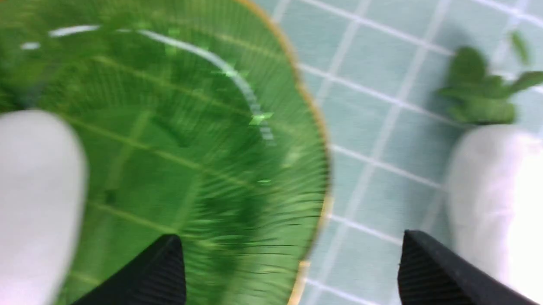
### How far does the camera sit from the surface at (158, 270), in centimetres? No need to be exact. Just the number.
10

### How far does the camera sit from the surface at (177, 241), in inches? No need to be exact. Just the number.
4

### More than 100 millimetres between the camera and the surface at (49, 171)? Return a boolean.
True

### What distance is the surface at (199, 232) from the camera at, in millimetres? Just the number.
232

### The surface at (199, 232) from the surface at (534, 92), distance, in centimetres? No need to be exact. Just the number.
23

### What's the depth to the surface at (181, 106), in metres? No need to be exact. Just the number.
0.24

